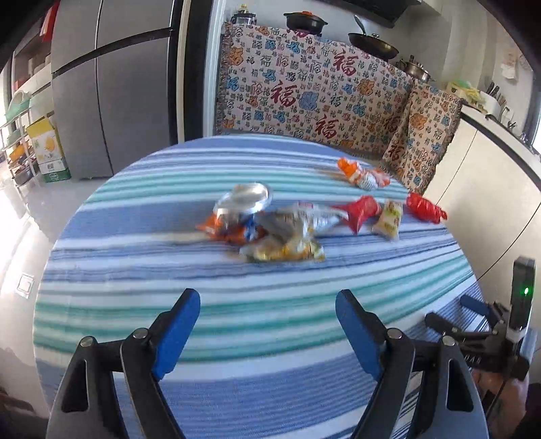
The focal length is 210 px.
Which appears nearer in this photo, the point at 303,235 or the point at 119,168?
the point at 303,235

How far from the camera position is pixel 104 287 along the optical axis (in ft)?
0.466

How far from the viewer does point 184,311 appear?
90 mm

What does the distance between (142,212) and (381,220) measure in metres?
0.304

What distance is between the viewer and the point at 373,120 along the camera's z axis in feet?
2.789

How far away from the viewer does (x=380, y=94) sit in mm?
733

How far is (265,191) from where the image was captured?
17.7cm

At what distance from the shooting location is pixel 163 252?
7.14 inches

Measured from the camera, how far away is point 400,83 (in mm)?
665

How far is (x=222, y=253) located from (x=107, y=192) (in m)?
0.198

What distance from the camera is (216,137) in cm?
37.4

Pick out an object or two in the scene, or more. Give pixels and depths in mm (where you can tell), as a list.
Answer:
- patterned cloth (314, 88): 747 mm
- grey fridge (112, 94)
- silver lid-like foil (243, 199): 168 mm
- yellow box (47, 148)

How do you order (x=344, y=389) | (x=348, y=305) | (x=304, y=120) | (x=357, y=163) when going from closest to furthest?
(x=348, y=305) < (x=344, y=389) < (x=357, y=163) < (x=304, y=120)

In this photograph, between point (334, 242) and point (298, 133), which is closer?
point (334, 242)

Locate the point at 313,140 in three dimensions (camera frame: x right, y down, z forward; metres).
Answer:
(0.241, -0.468, 0.957)

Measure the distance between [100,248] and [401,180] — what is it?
122.6 cm

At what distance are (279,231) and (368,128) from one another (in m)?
1.038

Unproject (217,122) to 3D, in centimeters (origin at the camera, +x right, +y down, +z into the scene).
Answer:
(-23.1, -52.7, 86.7)
